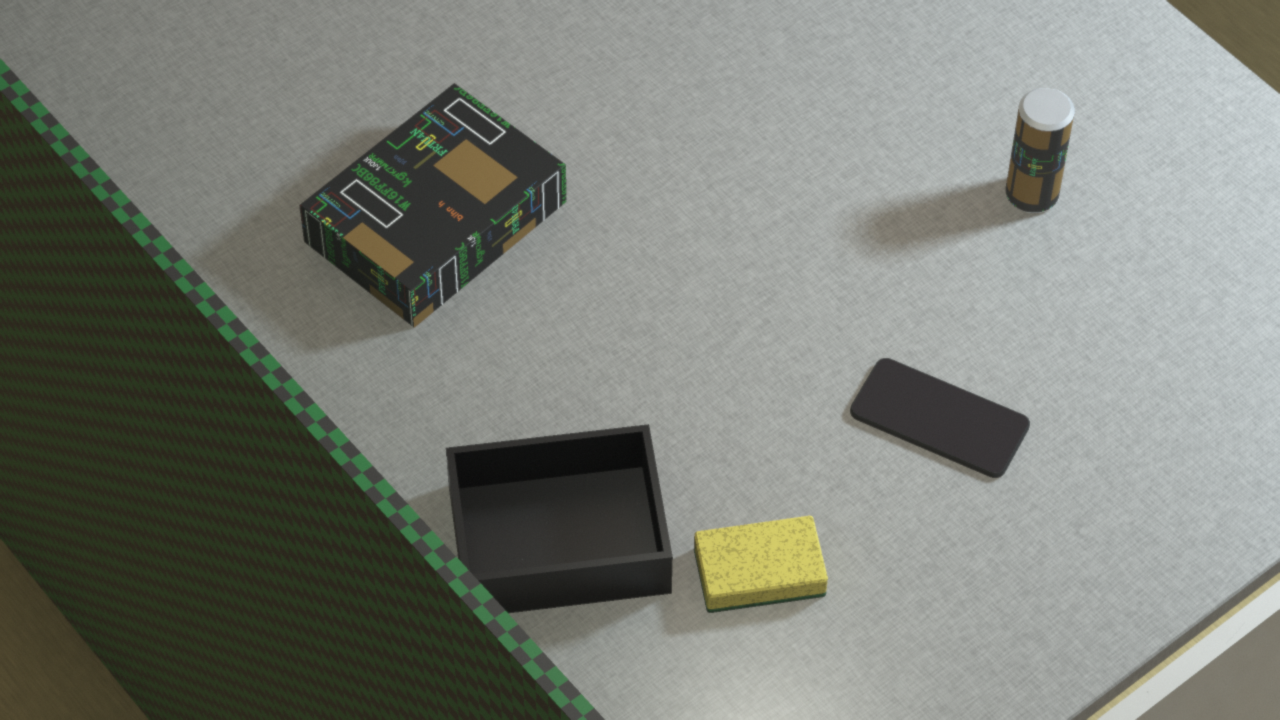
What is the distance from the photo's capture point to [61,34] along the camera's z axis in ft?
10.520

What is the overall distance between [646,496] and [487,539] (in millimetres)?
152

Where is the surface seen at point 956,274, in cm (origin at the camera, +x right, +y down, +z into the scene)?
(30.6, -8.3, 303.5)

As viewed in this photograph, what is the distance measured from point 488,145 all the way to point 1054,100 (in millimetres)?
546

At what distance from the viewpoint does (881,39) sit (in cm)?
321.1

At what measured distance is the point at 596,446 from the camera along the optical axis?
2859 millimetres

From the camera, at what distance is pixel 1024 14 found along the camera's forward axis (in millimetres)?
3232

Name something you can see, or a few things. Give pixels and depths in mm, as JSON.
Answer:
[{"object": "phone", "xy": [940, 417], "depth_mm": 2927}, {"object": "sponge", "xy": [760, 564], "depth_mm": 2807}]

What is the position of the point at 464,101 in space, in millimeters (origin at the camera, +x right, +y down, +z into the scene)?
(-172, -253, 3080)

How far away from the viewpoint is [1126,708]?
2.633 meters

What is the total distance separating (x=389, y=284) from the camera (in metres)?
2.970

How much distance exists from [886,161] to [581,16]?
0.359 meters

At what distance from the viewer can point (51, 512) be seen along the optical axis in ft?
11.410

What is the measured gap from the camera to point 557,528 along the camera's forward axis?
2.858m

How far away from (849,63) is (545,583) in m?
0.713

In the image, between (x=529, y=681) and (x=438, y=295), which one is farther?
(x=438, y=295)

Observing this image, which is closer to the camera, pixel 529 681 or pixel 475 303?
pixel 529 681

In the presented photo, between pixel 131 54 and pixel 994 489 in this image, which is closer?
pixel 994 489
